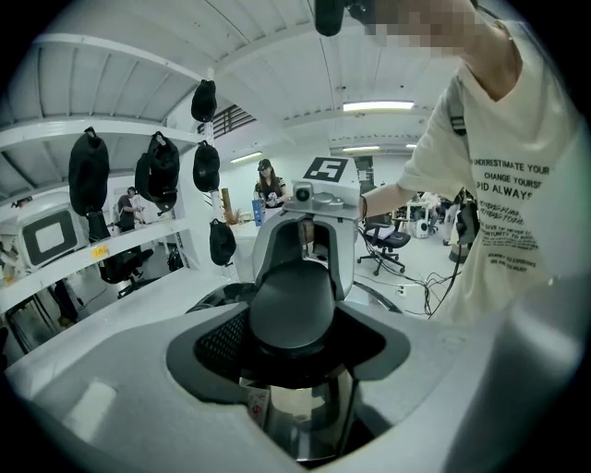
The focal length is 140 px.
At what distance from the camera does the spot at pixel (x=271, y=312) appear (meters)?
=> 0.09
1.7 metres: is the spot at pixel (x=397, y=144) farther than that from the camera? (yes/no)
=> Yes
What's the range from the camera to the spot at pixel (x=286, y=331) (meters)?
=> 0.08
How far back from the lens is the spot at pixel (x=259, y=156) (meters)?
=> 4.25
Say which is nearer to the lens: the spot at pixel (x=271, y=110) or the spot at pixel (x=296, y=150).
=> spot at pixel (x=271, y=110)
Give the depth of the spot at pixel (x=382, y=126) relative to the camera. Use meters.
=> 2.92
